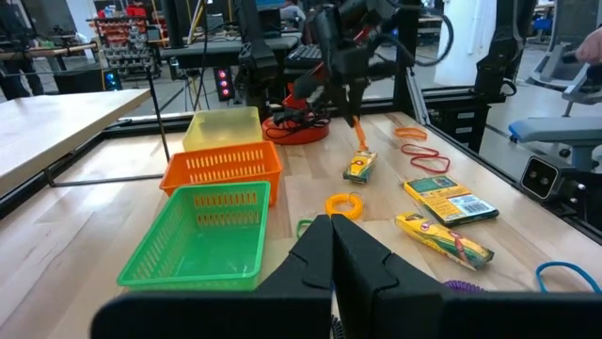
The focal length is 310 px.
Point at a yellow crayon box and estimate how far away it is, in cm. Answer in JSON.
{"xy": [431, 234], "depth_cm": 31.7}
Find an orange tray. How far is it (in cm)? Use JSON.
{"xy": [247, 161], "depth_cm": 48.0}
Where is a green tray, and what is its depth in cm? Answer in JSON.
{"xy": [199, 250], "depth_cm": 34.6}
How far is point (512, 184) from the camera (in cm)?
43.4
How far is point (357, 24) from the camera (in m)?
0.492
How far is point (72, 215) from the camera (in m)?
0.426
